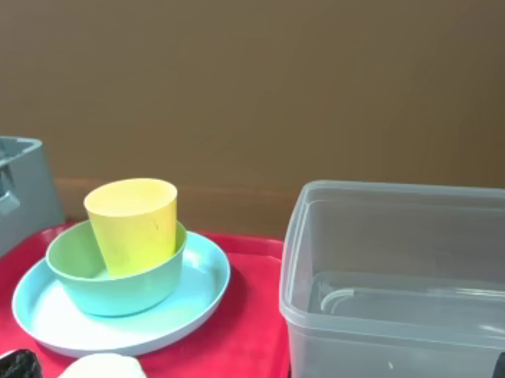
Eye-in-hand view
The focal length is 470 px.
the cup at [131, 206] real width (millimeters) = 68
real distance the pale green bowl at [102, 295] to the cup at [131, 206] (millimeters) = 76
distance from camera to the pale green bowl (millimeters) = 361
